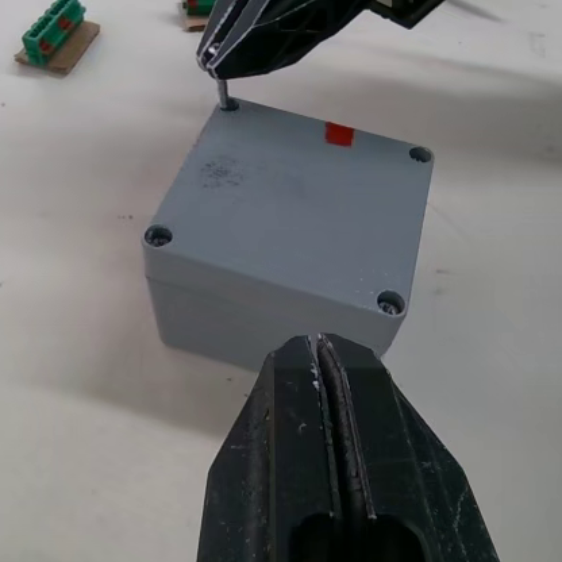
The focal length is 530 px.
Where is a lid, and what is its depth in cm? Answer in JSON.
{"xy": [289, 204], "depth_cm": 15.6}
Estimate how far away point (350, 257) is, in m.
0.15
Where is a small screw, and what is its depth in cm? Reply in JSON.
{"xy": [224, 95], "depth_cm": 17.7}
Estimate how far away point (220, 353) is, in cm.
18.3
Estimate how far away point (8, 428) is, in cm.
17.2
